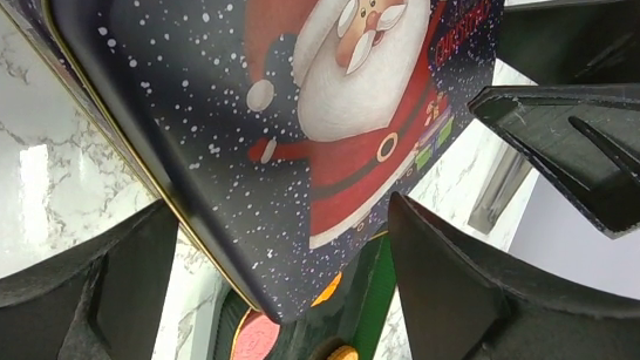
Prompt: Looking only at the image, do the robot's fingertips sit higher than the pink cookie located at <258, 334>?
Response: Yes

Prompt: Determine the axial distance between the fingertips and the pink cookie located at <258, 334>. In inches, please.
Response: 0.4 in

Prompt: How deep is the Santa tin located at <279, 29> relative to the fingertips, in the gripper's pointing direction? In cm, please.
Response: 1.5 cm

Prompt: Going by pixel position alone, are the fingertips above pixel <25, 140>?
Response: No

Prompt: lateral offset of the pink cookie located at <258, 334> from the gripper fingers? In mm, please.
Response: Left 14 mm

